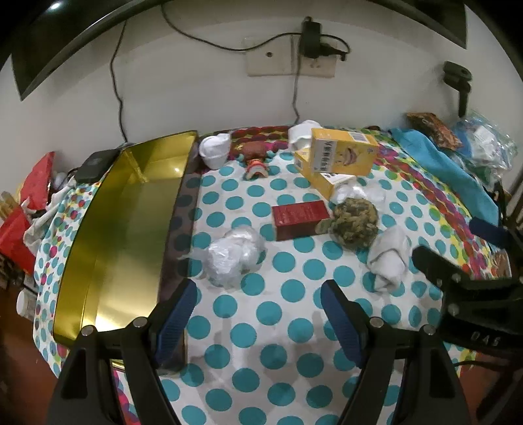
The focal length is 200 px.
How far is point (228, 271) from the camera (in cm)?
17.2
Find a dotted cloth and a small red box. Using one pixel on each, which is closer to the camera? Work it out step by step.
Dotted cloth: at (267, 359), depth ≈ 15.0 cm
Small red box: at (304, 219), depth ≈ 20.3 cm
Depths: 15.0 < 20.3
Answer: dotted cloth
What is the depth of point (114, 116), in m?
0.320
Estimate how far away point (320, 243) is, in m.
0.218
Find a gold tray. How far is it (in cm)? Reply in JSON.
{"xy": [113, 278], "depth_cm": 20.0}
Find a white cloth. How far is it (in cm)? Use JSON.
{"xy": [389, 253], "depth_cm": 16.5}
